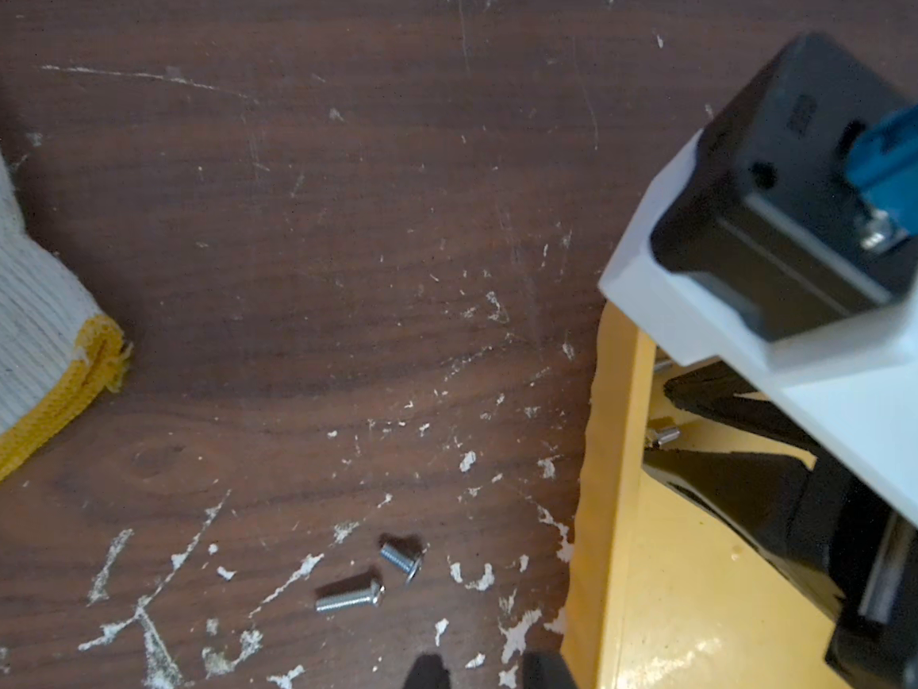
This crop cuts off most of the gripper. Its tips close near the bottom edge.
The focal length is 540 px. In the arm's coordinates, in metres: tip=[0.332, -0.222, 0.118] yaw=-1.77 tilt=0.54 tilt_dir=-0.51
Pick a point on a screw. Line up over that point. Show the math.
Screw: at (354, 597)
Where the gripper would land: (427, 535)
Offset right in the picture ≈ -0.027 m
Offset up in the picture ≈ -0.019 m
Picture right, in the arm's axes = (cos(yaw), sin(yaw)) = (cos(-1.77), sin(-1.77)) = (-0.198, -0.980)
Picture up, in the arm's axes = (-sin(yaw), cos(yaw)) = (0.980, -0.198)
Move = offset right · picture right + offset up · picture up = -0.027 · (-0.198, -0.980) + (-0.019) · (0.980, -0.198) = (-0.013, 0.030) m
Target = tip + move = (0.332, -0.222) + (-0.013, 0.030) = (0.319, -0.192) m
Length of the move = √((-0.013)² + 0.030²) = 0.033 m
Lined up already (within 0.02 m)? 0.033 ≥ 0.02, so no
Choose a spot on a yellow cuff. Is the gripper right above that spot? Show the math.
Yellow cuff: at (99, 366)
Where the gripper would land: (427, 535)
Offset right in the picture ≈ -0.108 m
Offset up in the picture ≈ 0.058 m
Picture right, in the arm's axes = (cos(yaw), sin(yaw)) = (cos(-1.77), sin(-1.77)) = (-0.198, -0.980)
Picture up, in the arm's axes = (-sin(yaw), cos(yaw)) = (0.980, -0.198)
Move = offset right · picture right + offset up · picture up = -0.108 · (-0.198, -0.980) + 0.058 · (0.980, -0.198) = (0.078, 0.094) m
Target = tip + move = (0.332, -0.222) + (0.078, 0.094) = (0.410, -0.128) m
Length of the move = √(0.078² + 0.094²) = 0.122 m
Lined up (within 0.02 m)? 0.122 ≥ 0.02, so no
